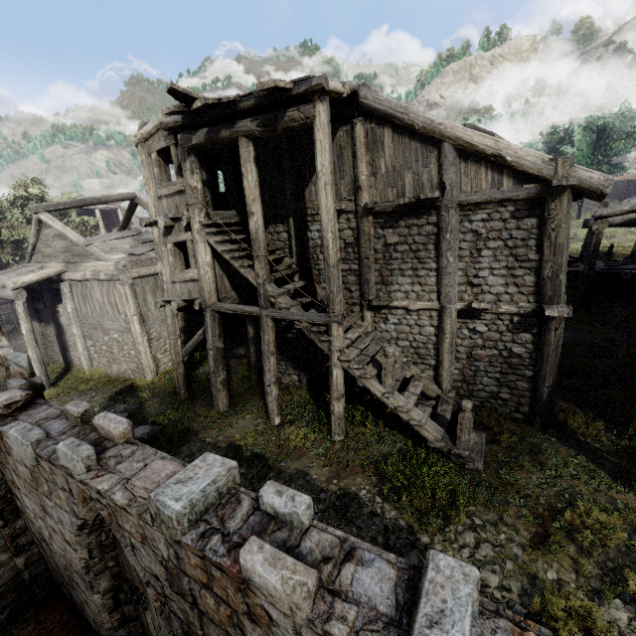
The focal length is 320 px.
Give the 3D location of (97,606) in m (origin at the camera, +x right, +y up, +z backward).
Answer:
(-3.40, -4.45, -4.91)

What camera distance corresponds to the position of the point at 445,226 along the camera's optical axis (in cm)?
857

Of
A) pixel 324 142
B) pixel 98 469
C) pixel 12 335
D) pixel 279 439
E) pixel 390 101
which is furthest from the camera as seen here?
pixel 12 335

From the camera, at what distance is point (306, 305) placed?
1147 centimetres

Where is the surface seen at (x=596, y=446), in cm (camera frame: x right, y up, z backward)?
(692, -319, -789)

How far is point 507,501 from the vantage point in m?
6.98

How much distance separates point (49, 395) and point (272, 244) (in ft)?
44.3

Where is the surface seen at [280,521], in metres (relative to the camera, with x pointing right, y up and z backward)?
(-0.36, -1.96, -3.07)

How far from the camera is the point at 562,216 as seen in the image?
24.2 feet

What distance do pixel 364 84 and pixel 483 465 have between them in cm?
1045

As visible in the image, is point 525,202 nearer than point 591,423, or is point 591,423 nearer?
point 525,202

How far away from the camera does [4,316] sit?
90.9 feet

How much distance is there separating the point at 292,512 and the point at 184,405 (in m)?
10.7

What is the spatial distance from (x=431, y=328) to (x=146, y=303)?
1273 centimetres

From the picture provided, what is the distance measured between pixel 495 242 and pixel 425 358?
3.84 m

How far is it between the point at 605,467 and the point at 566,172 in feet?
22.2

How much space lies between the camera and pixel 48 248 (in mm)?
16109

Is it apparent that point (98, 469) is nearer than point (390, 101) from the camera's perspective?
Yes

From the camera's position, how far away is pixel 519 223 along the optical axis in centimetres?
793

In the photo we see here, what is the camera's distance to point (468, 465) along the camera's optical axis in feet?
25.8

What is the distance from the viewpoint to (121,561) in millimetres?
4781

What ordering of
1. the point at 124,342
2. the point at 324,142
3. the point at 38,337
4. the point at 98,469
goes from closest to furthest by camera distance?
the point at 98,469
the point at 324,142
the point at 124,342
the point at 38,337

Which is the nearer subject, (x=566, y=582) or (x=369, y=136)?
(x=566, y=582)
